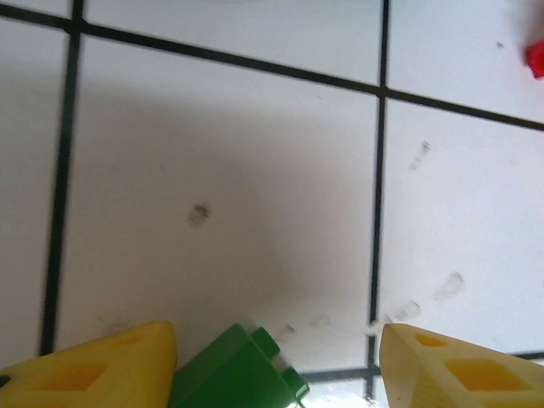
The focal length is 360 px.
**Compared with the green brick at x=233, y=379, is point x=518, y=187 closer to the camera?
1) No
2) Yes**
1) No

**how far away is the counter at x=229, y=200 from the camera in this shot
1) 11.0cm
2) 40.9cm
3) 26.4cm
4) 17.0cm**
1) 11.0cm

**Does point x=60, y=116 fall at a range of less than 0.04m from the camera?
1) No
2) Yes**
1) No

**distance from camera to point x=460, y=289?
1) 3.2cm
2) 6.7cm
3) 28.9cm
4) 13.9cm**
4) 13.9cm

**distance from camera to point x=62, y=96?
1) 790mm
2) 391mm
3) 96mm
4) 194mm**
3) 96mm

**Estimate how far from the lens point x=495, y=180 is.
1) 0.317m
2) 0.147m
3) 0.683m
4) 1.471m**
2) 0.147m

